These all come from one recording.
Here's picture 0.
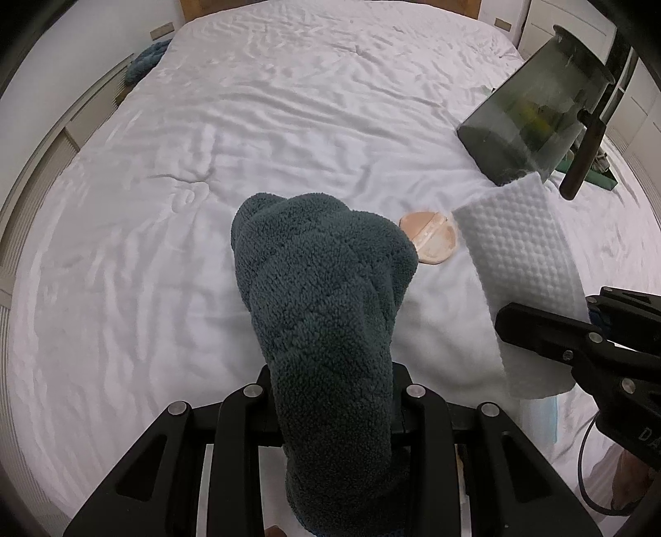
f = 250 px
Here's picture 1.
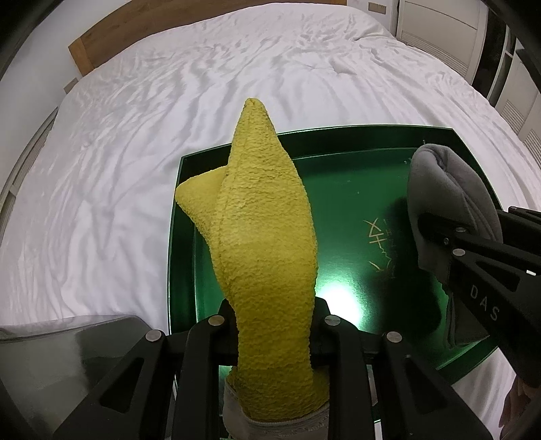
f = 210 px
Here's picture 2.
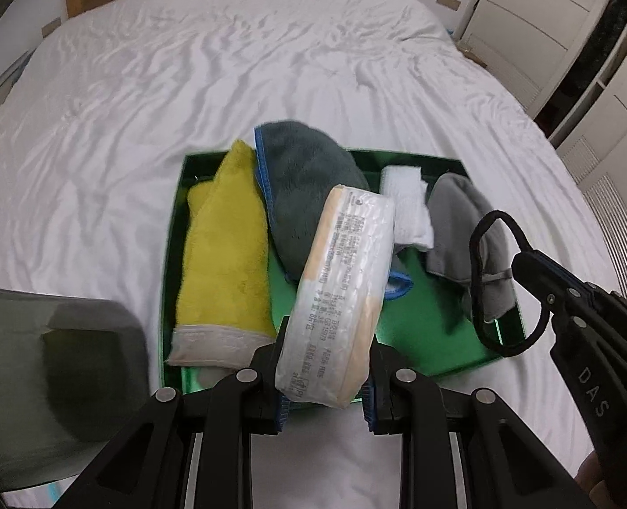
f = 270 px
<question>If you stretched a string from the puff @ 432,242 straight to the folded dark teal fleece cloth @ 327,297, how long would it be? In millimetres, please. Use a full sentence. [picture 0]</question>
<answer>Taking depth into account, the puff @ 432,242 and the folded dark teal fleece cloth @ 327,297 are 171 millimeters apart.</answer>
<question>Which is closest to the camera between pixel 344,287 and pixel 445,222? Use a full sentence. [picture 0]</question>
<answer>Between pixel 445,222 and pixel 344,287, the nearer to the camera turns out to be pixel 344,287.</answer>
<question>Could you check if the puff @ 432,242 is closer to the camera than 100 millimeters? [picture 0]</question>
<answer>No.</answer>
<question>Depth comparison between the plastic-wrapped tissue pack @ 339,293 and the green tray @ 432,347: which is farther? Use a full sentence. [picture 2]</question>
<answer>When the plastic-wrapped tissue pack @ 339,293 and the green tray @ 432,347 are compared by camera distance, the farther is the green tray.</answer>
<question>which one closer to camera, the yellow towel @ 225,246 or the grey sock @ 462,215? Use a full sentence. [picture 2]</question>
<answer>In the comparison between the yellow towel @ 225,246 and the grey sock @ 462,215, the closer to the camera is the yellow towel.</answer>
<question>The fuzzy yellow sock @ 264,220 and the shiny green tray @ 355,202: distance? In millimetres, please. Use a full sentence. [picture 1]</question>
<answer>As the crow flies, the fuzzy yellow sock @ 264,220 to the shiny green tray @ 355,202 is 108 millimeters.</answer>
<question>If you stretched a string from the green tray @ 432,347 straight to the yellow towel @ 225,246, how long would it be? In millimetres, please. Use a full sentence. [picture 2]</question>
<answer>The yellow towel @ 225,246 lies at a distance from the green tray @ 432,347 of about 174 millimeters.</answer>
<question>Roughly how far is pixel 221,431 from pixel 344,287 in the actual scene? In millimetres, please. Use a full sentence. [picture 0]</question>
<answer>The 3D distance between pixel 221,431 and pixel 344,287 comes to 56 millimeters.</answer>
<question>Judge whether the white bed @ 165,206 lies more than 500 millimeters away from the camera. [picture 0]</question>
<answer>No.</answer>
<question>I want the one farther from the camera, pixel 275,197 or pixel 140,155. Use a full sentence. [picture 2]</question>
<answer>Of pixel 275,197 and pixel 140,155, the one farther from the camera is pixel 140,155.</answer>
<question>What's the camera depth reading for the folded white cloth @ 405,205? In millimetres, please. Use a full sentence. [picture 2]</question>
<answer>Looking through the camera, the folded white cloth @ 405,205 is about 219 millimeters away.</answer>
